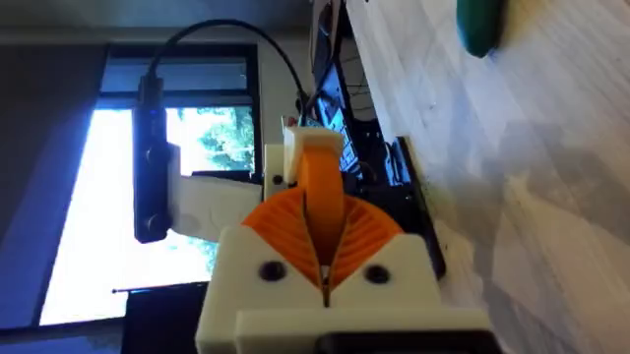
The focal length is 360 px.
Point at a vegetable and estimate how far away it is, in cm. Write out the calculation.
Pixel: (481, 25)
Endpoints: (459, 29), (502, 29)
Size in pixels = 502 - 459 = 43 px
True size ~ 3.3 cm
Depth = focal length * true size / size in pixels = 360 * 3.3 / 43 = 27.6 cm
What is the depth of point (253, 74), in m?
3.143
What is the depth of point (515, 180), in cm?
27.9
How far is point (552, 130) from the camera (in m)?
0.240
